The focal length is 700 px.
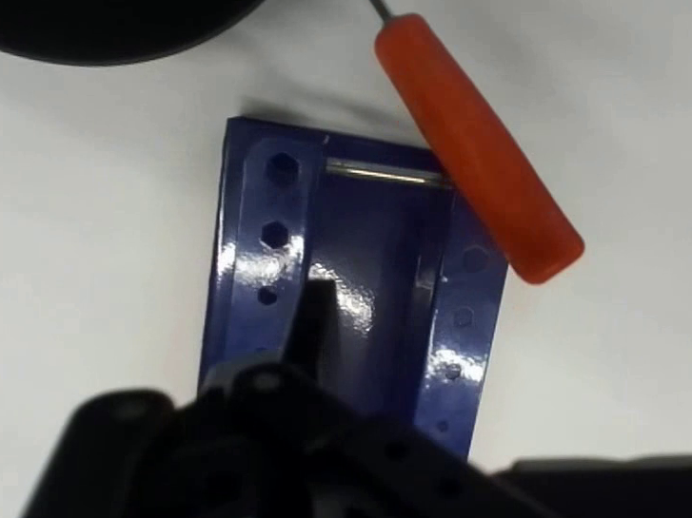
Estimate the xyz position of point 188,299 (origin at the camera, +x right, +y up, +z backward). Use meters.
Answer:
(-0.080, -0.021, -0.372)

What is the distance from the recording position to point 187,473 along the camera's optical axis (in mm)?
100

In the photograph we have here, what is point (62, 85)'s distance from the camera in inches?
14.01

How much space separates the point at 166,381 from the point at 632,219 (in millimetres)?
261

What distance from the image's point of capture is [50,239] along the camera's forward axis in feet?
1.210

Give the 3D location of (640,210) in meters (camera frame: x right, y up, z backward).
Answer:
(0.156, 0.026, -0.357)

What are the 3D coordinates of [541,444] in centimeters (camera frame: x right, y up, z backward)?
(10.9, -10.4, -37.7)

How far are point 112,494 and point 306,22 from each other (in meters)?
0.297

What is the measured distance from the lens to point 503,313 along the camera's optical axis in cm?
36.6

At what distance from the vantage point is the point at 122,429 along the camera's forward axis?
10.3cm

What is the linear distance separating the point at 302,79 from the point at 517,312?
16.3cm

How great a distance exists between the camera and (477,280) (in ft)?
0.986

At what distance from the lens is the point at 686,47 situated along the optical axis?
344mm

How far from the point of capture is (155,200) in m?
0.365

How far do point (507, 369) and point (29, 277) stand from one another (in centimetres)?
24.9

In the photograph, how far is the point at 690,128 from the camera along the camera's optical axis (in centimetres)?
35.0

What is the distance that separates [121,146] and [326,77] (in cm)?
10.6

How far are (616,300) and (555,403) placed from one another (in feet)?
0.216
